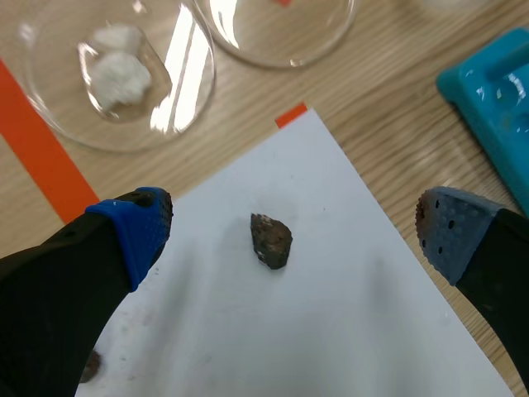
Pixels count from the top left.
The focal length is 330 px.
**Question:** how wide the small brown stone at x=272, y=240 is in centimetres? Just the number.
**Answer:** 1.8

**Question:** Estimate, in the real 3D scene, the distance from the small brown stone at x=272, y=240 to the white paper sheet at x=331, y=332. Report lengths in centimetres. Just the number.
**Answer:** 6.2

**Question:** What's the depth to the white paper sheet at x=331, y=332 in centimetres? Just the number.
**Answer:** 16.9

